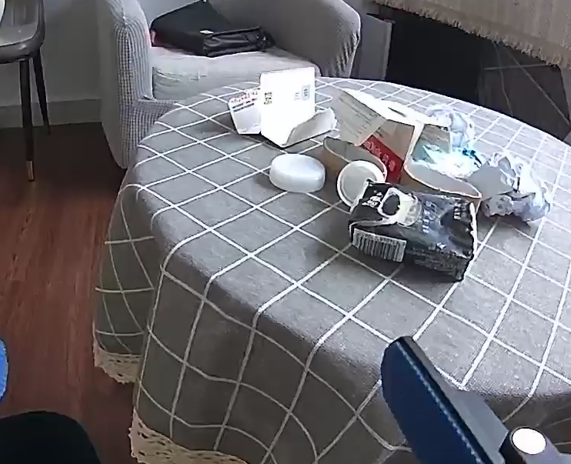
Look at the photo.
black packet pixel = (422, 230)
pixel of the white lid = (296, 174)
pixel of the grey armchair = (305, 15)
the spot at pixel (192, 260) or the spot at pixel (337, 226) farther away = The spot at pixel (337, 226).
